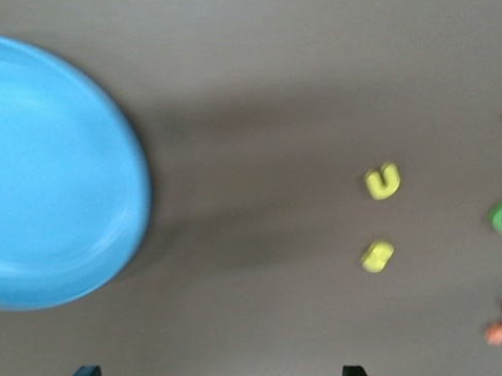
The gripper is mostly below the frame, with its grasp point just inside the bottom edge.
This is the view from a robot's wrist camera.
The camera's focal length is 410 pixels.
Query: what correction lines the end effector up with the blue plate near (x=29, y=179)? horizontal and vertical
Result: You'd go 15.3 centimetres to the left and 8.1 centimetres up.
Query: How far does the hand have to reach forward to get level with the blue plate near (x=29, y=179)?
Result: Estimated 14.4 centimetres.
